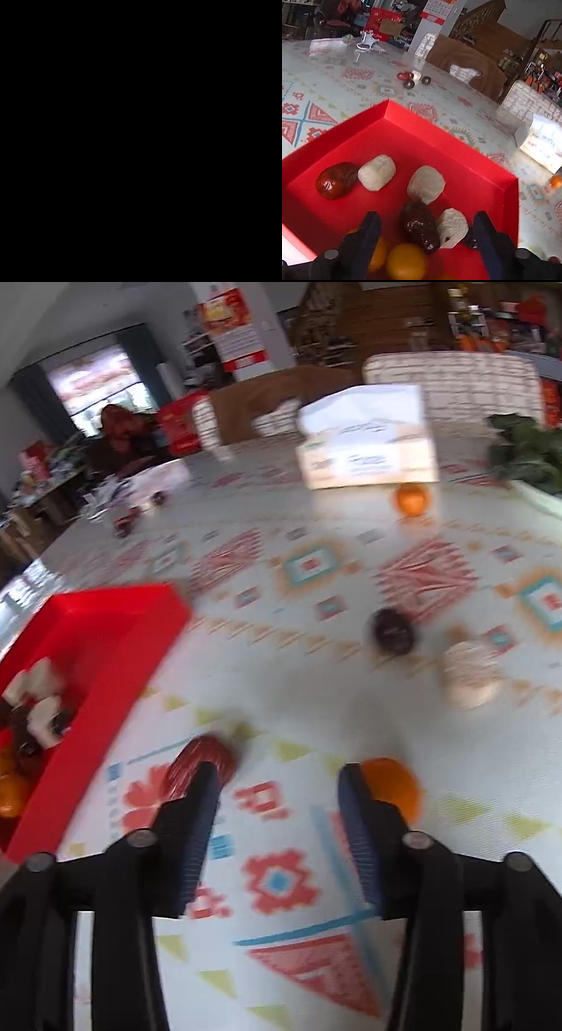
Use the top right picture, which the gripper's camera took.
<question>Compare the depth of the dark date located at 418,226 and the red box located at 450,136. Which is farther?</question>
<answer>red box</answer>
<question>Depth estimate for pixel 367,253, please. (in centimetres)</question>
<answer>8.1</answer>
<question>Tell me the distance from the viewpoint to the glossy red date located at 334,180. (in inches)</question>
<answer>6.1</answer>
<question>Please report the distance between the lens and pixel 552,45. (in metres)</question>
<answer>3.539</answer>
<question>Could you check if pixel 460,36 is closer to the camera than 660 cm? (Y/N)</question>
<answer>Y</answer>
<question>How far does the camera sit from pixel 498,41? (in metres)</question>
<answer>3.557</answer>
